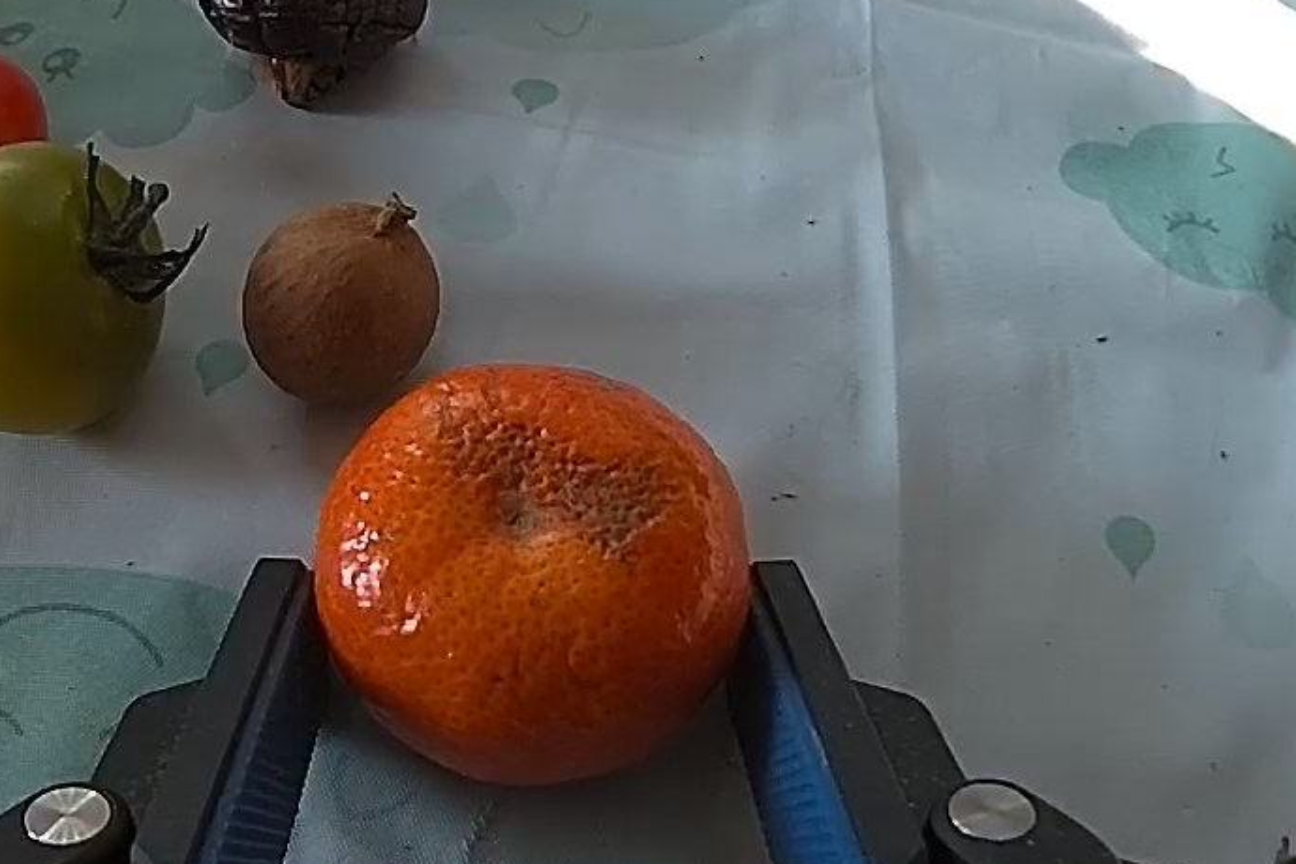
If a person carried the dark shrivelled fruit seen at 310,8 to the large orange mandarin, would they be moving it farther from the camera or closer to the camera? closer
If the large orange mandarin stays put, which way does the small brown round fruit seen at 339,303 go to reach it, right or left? right
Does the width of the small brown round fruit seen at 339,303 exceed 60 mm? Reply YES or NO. NO
